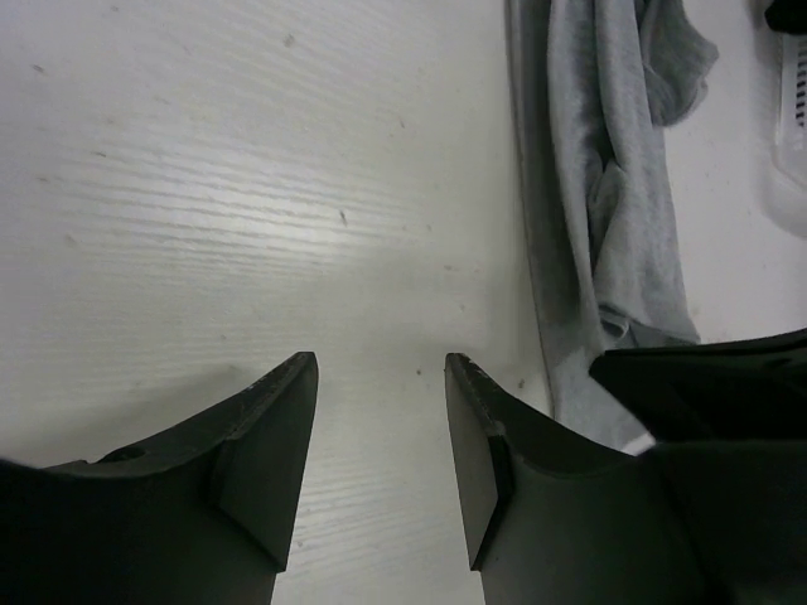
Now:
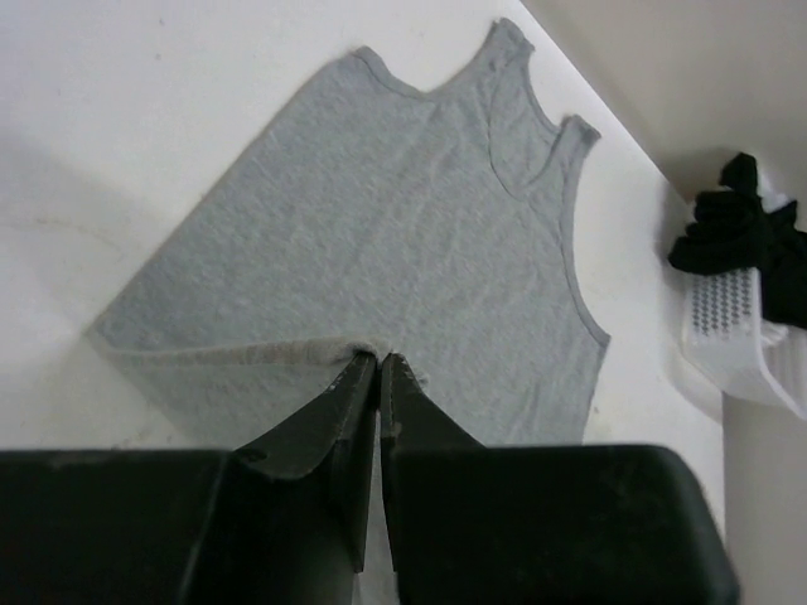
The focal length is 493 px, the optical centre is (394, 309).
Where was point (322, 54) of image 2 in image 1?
out of view
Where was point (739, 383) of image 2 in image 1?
out of view
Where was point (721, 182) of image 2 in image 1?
out of view
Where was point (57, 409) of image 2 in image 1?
out of view
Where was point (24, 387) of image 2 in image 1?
out of view
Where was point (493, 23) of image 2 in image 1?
out of view
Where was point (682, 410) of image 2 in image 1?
[773, 240]
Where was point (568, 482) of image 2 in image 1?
on the gripper
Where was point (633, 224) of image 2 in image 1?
out of view
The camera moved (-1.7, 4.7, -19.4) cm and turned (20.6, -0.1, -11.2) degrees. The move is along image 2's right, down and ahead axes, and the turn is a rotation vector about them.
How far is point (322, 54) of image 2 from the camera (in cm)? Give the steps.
In image 1: out of view, so can't triangulate
Estimated depth ~ 37.3 cm
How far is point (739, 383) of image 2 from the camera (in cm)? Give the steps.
In image 1: out of view, so can't triangulate
Estimated depth ~ 71.7 cm
